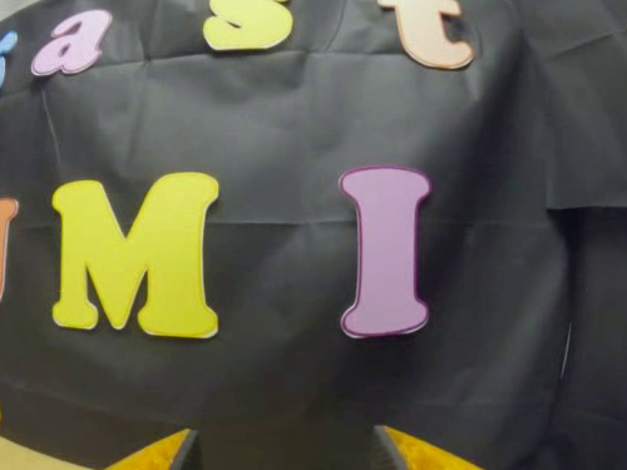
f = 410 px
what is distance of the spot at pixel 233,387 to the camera 72.2 cm
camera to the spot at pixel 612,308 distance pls 71.7 cm
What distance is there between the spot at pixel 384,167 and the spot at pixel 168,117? 43.6 cm
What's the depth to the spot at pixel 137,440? 69.9 cm
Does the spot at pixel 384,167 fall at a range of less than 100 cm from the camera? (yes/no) yes
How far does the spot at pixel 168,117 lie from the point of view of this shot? 76.5 cm
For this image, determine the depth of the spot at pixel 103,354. 70.9 cm
